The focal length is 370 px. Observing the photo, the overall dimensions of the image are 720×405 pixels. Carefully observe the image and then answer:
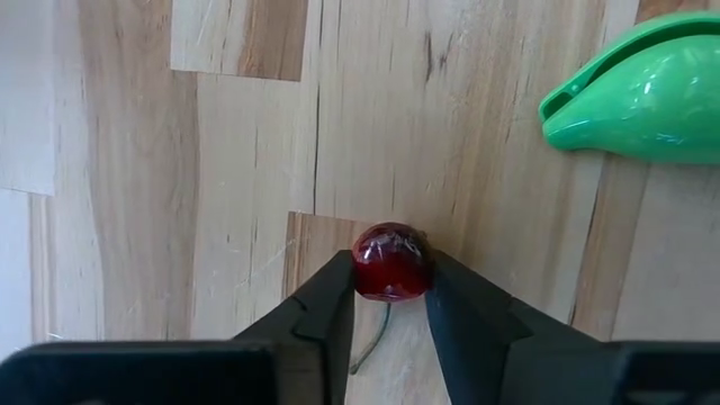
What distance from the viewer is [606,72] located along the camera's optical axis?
0.086 m

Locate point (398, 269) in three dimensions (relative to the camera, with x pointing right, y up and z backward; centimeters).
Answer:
(0.9, -1.6, -9.1)

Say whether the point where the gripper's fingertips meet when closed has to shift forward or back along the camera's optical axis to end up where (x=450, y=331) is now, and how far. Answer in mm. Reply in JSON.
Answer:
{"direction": "back", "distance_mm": 26}

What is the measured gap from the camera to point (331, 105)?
0.367 ft

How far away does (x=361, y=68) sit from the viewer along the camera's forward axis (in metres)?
0.109

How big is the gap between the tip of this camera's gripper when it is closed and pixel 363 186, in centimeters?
2.8

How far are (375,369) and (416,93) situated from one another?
3.57 inches

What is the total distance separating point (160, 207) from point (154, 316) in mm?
42

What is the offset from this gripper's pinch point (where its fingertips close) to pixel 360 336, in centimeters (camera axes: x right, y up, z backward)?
(-1.1, -2.4, -1.1)

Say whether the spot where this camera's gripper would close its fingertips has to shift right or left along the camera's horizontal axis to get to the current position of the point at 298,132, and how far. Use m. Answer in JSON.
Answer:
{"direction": "left", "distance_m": 0.030}

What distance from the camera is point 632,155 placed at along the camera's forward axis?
3.47 inches

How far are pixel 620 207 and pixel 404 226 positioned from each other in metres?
0.064

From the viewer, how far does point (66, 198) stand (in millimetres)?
133

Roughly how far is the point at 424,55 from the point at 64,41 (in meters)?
0.122

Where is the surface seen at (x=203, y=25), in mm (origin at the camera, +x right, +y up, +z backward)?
(-51, 58, -115)

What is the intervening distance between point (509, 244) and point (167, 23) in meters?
0.129

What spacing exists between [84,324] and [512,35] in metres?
0.182

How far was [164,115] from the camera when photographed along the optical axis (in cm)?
12.2

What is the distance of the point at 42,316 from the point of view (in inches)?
5.67

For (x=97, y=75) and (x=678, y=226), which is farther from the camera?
(x=97, y=75)

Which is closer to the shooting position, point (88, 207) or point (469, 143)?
point (469, 143)

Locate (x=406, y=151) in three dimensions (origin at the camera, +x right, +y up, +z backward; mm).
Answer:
(13, 17, -111)

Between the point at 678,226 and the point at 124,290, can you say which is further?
the point at 124,290

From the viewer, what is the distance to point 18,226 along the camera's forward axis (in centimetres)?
13.9

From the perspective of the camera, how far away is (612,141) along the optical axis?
0.087m
